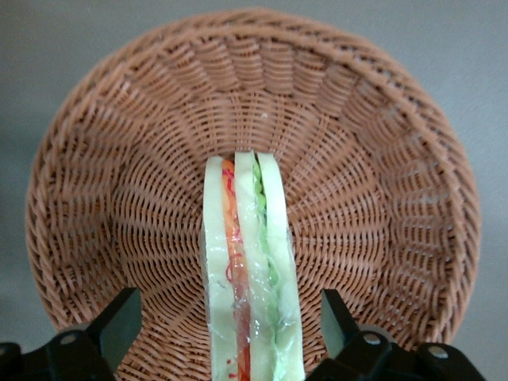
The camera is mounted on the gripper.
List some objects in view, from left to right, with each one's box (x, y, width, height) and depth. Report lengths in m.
- brown wicker basket: [26, 10, 453, 370]; 0.226 m
- wrapped sandwich: [202, 152, 103, 229]; 0.184 m

